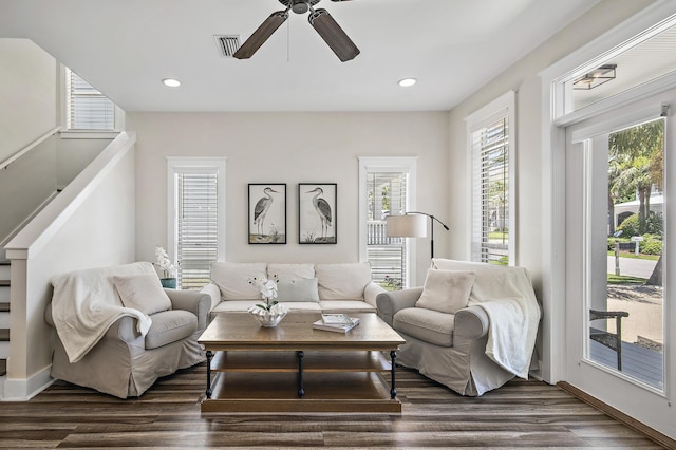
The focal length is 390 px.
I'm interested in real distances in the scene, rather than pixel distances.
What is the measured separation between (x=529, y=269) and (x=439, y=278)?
2.51 ft

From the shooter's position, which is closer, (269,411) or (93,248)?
(269,411)

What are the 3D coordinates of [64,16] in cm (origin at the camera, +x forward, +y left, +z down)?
(268, 187, -143)

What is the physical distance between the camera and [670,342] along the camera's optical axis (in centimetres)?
226

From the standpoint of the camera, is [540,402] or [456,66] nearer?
[540,402]

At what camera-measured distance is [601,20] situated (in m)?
2.61

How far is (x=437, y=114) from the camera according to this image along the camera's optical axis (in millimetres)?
4961

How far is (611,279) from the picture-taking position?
8.95ft

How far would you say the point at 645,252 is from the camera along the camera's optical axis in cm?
245

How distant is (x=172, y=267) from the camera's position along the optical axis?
446 centimetres

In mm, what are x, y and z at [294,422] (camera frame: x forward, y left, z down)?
(2545, 286, 1286)

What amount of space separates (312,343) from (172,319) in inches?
53.6

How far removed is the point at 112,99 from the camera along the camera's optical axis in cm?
438

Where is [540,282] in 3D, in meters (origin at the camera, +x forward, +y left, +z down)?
(3.24, -1.68, 0.48)

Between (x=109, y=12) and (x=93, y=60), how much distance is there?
95 cm

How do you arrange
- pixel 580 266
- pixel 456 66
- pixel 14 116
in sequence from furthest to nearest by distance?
pixel 14 116 > pixel 456 66 > pixel 580 266

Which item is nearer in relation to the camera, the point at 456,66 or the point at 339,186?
the point at 456,66

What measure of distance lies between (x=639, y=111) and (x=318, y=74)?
2546 mm

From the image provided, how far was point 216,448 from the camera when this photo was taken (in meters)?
2.24

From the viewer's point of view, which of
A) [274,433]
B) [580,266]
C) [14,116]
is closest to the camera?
[274,433]

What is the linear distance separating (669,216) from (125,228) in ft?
16.4

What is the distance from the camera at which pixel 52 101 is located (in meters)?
4.93

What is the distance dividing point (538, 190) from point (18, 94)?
5.59 meters
